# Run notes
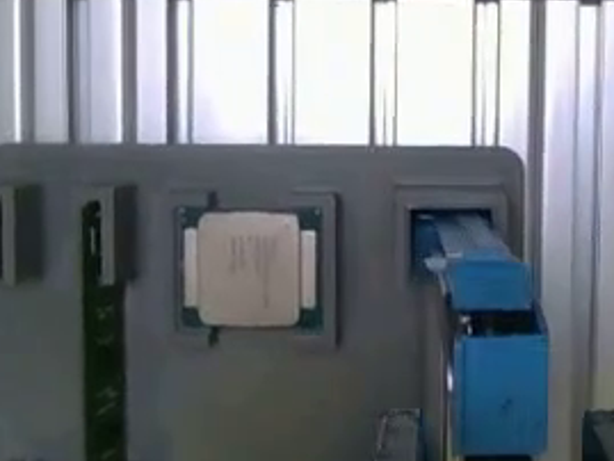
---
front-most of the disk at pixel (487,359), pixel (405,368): disk at pixel (487,359)
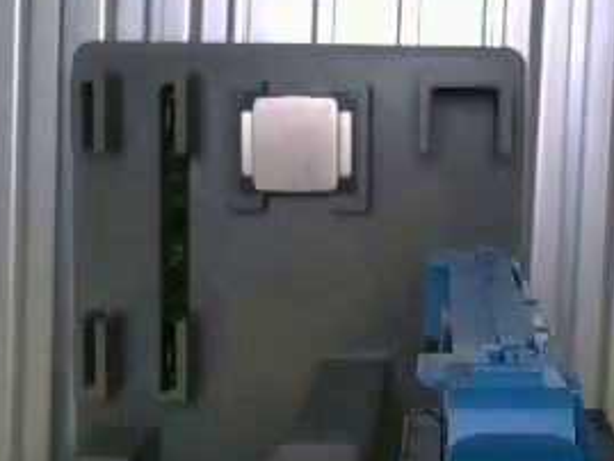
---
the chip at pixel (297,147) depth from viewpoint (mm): 398
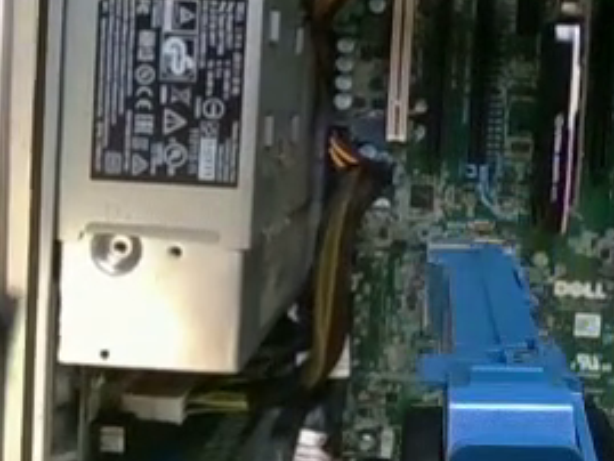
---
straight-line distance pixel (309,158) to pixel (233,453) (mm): 132
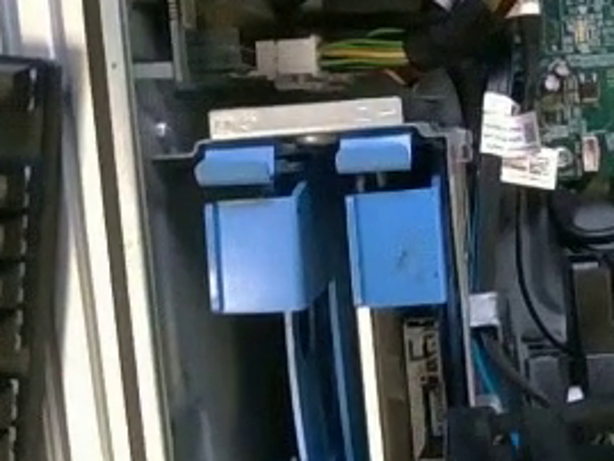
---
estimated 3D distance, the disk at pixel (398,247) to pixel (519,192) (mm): 145
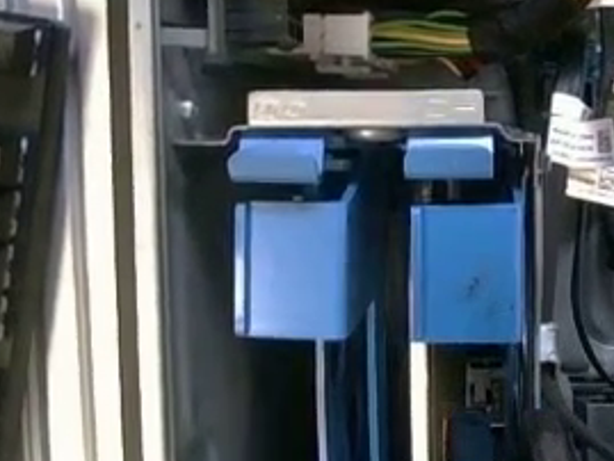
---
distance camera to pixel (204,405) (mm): 192
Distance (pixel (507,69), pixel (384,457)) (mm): 116
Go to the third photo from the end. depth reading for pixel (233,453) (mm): 396
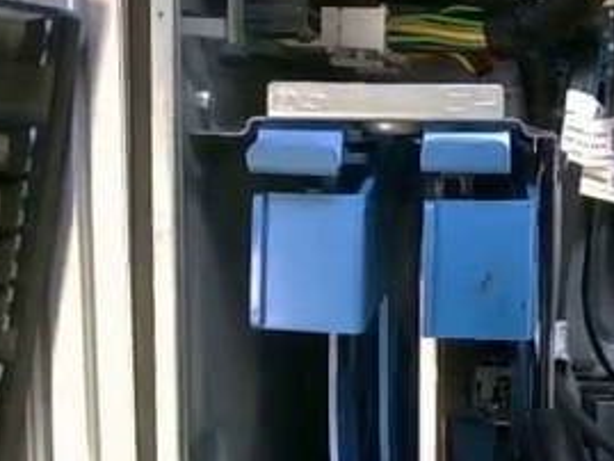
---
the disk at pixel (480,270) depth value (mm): 166
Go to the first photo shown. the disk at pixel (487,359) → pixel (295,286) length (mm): 153
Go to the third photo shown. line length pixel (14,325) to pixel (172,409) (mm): 157
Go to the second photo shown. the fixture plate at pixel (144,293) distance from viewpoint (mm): 429
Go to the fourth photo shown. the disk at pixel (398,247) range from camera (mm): 204
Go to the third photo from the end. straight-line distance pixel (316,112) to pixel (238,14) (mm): 63
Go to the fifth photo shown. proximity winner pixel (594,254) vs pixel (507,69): pixel (507,69)
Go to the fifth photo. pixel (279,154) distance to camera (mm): 169
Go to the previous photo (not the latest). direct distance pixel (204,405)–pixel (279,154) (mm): 57
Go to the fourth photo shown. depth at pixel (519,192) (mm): 336
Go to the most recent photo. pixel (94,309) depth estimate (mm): 360
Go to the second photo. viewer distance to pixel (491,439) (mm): 120
